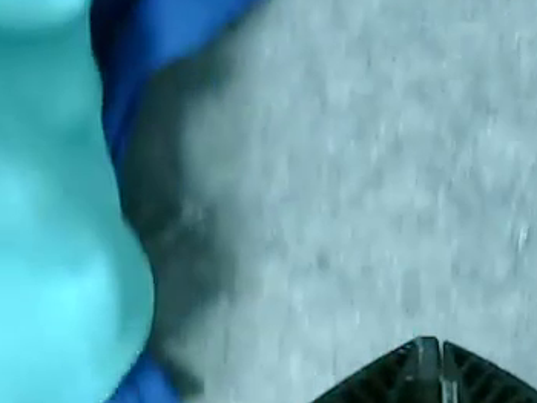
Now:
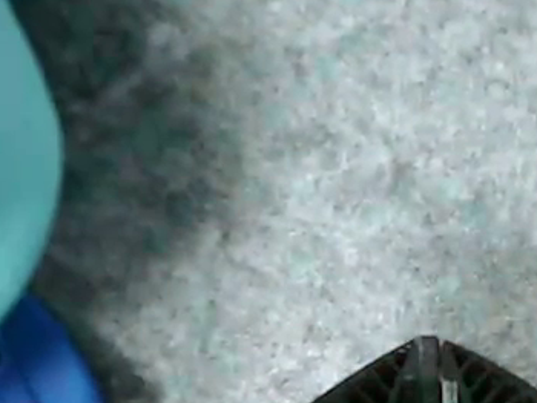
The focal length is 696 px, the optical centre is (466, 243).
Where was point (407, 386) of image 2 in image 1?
on the gripper
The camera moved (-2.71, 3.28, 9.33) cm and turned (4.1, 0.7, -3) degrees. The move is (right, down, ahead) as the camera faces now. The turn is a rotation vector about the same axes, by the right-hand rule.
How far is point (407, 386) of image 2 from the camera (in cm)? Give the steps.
Same point in image 1: it moves with the camera, so can't triangulate
Estimated depth ≈ 11.5 cm
